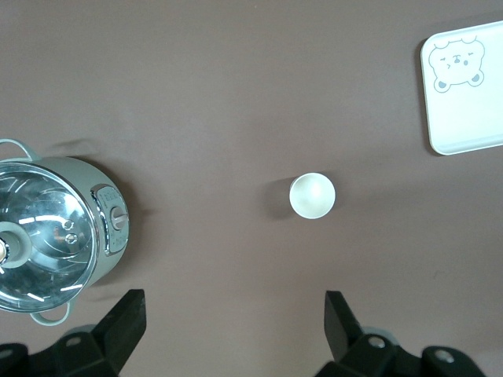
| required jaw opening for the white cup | 76 mm |
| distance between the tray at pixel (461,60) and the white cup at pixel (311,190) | 375 mm |
